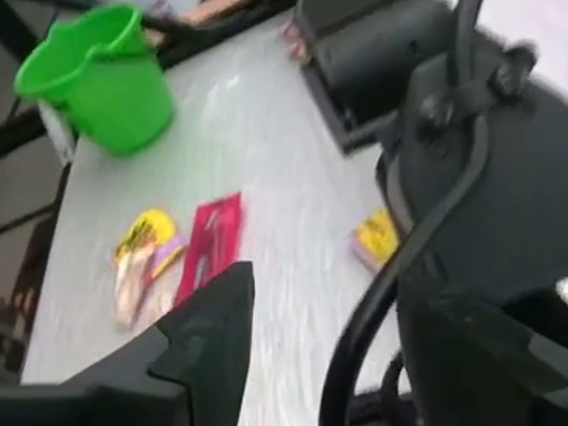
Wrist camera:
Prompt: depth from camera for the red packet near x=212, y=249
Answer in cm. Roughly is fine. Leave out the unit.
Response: 45

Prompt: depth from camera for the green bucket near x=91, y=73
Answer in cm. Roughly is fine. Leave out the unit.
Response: 52

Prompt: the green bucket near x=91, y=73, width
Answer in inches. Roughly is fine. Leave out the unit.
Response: 7

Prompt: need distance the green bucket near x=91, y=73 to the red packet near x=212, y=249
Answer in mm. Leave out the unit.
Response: 232

